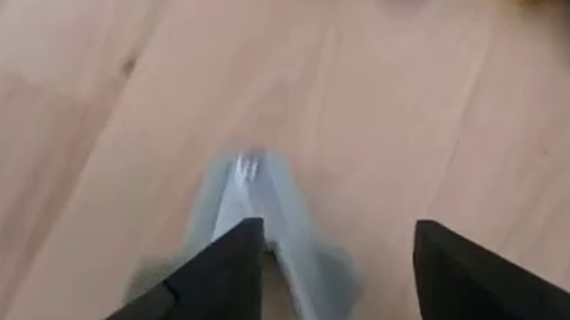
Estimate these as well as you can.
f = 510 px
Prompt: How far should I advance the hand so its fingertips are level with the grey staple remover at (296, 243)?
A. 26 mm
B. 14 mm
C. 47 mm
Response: B

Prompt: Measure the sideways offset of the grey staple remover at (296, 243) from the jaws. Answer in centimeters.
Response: Left by 1.1 cm.

